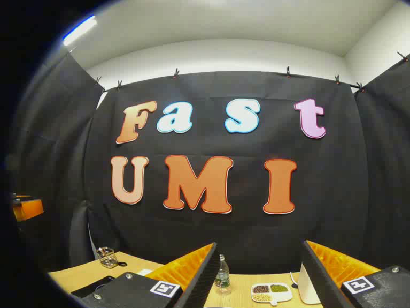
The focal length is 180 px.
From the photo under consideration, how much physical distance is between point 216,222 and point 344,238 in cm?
68.8

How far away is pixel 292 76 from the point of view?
3.138 ft

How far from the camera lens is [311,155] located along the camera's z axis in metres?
0.75

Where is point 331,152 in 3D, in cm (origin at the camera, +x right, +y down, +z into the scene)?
(66.5, -2.8, 72.7)

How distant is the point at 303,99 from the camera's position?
879 mm

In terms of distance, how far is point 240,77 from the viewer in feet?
3.33

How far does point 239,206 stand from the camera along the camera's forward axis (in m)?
0.76

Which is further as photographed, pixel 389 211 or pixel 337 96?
pixel 337 96

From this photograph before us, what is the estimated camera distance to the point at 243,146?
847 millimetres

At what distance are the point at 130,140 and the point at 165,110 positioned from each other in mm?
289

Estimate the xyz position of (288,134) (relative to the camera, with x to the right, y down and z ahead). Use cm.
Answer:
(42.6, -12.2, 81.1)

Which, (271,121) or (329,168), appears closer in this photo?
(329,168)

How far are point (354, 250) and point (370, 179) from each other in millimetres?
491

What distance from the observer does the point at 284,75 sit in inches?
38.03

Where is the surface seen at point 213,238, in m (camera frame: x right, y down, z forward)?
(0.014, 0.457, 0.745)

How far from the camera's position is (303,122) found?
814 mm

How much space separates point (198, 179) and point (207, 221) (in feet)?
0.78

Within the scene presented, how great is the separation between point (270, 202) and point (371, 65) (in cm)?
164.4

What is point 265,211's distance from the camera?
0.72 meters

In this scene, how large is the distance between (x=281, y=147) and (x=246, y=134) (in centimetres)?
19.6

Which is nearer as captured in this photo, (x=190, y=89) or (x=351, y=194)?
(x=351, y=194)
